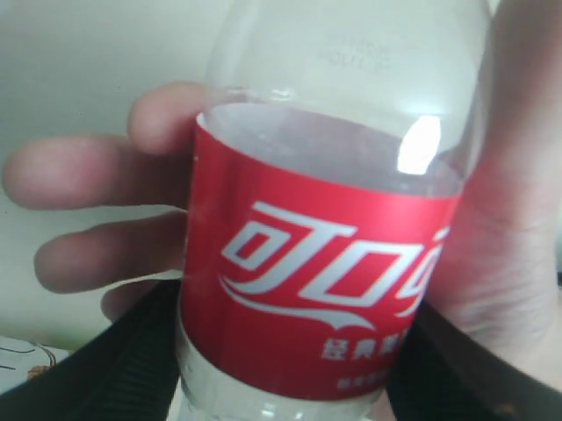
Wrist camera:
1. what depth is the red label at (325, 290) at
No need to be exact.
8 cm
2. what depth is the point at (82, 353) at
No need to be exact.
8 cm
3. what depth is the point at (120, 374) at
No need to be exact.
7 cm
4. what depth is the point at (283, 344) at
No need to be exact.
8 cm
